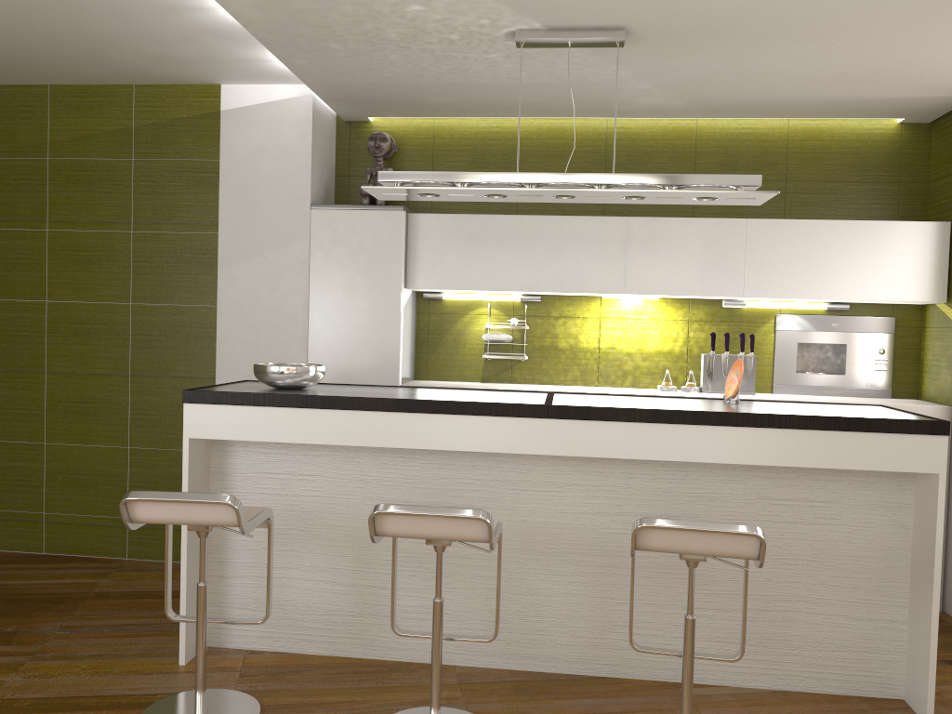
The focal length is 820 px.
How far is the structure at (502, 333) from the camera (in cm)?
495.5
